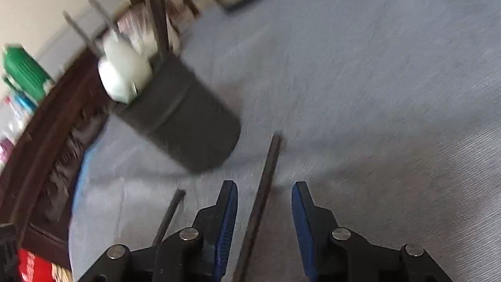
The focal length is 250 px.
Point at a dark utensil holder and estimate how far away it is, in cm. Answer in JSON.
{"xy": [175, 112], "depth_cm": 16.4}
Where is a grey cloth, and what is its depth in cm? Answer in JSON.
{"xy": [420, 99], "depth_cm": 13.4}
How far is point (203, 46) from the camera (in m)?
0.427
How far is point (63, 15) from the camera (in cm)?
116.7
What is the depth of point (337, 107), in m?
0.171
